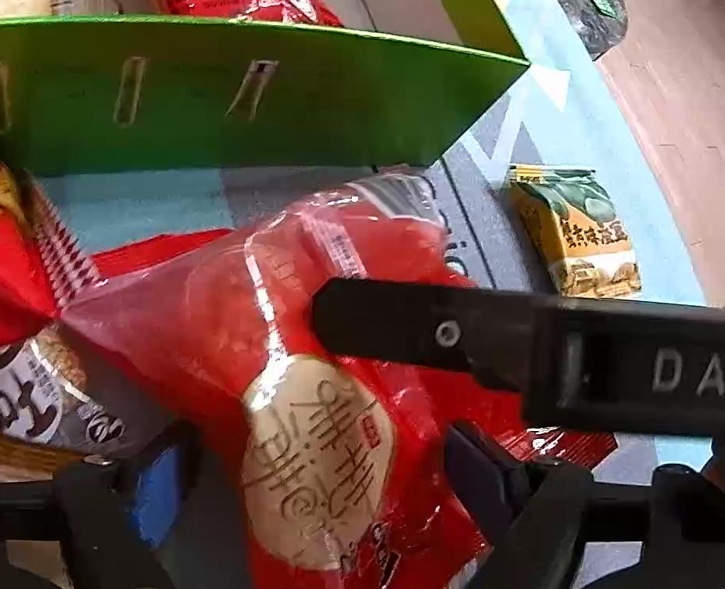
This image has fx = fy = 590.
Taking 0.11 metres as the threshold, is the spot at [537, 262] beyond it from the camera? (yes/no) Yes
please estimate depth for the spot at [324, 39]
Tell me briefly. It's about 0.149 metres away.
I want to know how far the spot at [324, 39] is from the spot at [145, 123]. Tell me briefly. I get 0.058 metres.
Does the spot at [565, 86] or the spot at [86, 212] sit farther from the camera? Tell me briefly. The spot at [565, 86] is further.
